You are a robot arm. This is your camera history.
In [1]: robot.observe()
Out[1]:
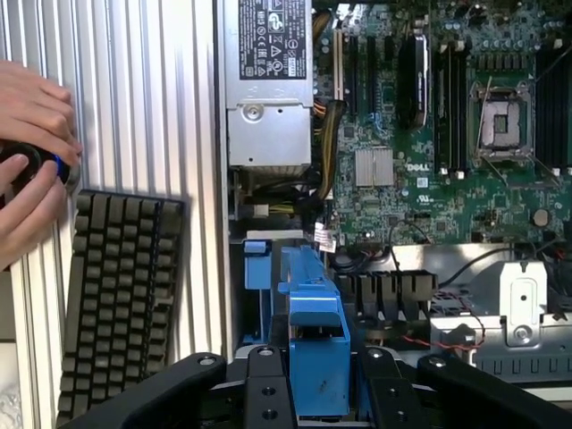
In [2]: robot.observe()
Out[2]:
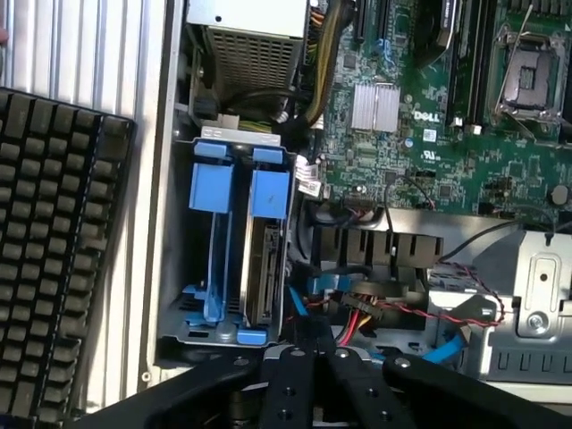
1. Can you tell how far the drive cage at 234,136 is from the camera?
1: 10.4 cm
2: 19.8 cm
2
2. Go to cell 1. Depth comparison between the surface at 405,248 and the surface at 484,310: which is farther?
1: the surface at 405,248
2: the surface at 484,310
1
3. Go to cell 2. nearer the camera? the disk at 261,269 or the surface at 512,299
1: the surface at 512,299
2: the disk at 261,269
2
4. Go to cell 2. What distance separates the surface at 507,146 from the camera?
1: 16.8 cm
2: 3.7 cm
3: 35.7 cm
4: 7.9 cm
3
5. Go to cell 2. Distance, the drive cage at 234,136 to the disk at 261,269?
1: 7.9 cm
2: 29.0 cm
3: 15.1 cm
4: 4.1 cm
1
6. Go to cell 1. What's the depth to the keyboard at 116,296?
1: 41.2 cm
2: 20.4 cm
1
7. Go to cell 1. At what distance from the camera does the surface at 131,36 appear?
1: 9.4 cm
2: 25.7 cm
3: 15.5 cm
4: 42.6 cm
4
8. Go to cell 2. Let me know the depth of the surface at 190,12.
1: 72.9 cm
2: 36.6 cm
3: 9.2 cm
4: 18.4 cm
4
